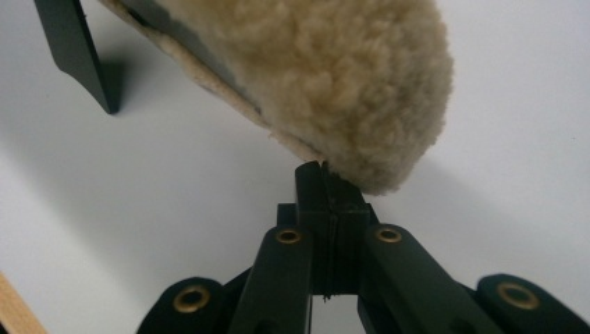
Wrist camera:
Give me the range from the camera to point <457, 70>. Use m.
0.171 meters
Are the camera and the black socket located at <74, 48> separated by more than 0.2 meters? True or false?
False
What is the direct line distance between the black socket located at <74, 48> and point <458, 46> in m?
0.196 meters
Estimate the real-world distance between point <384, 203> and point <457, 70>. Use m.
0.093 meters
